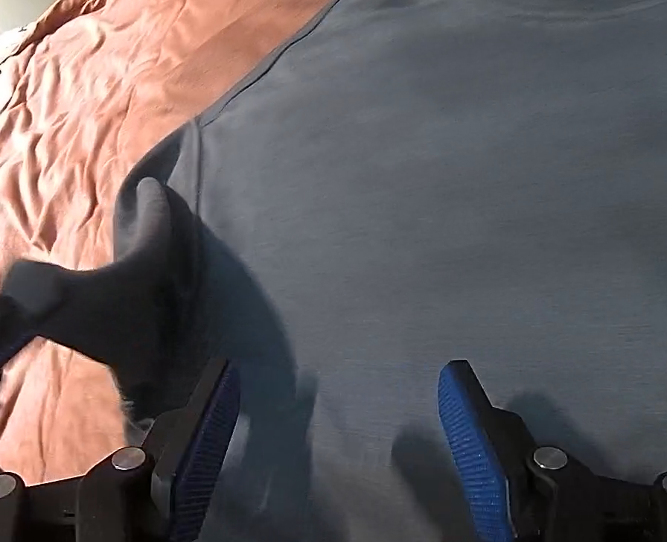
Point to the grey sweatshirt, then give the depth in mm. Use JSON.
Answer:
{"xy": [605, 212], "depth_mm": 139}

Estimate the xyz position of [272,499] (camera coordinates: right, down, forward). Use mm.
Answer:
(-23, 87, 167)

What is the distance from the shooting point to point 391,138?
0.205 m

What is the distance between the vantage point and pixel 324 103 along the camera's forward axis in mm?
239

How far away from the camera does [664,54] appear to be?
5.47 inches

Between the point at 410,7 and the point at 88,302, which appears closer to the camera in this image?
the point at 88,302

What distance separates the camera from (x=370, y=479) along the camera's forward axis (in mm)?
150

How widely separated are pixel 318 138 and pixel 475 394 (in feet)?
0.539

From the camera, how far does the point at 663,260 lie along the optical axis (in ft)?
0.400

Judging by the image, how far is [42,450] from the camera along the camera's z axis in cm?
30.6

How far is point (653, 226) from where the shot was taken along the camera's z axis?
0.127 m

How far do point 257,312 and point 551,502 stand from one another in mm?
159

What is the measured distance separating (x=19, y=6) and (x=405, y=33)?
124.9 cm

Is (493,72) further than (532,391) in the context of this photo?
Yes

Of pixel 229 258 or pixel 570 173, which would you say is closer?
pixel 570 173

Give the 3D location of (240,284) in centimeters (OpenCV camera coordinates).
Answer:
(-4.4, 0.7, 22.4)

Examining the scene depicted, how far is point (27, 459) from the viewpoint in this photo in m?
0.318

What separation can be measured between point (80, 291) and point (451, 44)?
0.625 feet
